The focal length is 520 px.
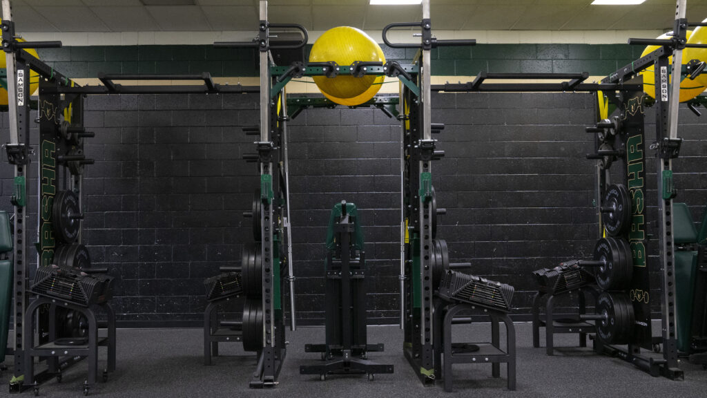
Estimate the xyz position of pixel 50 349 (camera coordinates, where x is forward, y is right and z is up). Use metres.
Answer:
(3.92, -2.29, -1.14)

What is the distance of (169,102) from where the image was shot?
6.77 m

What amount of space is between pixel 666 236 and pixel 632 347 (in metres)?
1.16

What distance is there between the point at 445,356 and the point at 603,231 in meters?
2.59

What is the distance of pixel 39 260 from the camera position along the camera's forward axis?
4504 mm

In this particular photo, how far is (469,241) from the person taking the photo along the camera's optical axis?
6.80m

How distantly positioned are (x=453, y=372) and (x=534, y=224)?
3038 millimetres

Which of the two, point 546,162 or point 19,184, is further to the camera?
point 546,162

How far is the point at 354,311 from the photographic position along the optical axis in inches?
179

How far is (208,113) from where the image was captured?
6773 mm

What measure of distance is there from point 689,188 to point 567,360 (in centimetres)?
359

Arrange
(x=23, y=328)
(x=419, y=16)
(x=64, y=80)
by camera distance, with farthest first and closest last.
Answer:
1. (x=419, y=16)
2. (x=64, y=80)
3. (x=23, y=328)

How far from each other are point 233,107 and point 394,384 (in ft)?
13.9

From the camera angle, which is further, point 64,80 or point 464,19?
point 464,19

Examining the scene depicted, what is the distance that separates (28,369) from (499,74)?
4.43 m

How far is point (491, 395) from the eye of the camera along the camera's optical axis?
150 inches

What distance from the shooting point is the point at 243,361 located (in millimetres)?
4949

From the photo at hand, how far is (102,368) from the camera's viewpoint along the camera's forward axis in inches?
185

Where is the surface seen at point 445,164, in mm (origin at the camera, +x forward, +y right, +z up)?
(6820, 1212, 449)

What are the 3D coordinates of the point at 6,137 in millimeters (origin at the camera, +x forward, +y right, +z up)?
(6707, -4485, 799)

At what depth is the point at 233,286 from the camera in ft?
16.4

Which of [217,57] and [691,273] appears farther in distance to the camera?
[217,57]

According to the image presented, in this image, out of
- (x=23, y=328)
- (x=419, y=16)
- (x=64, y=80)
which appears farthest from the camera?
(x=419, y=16)
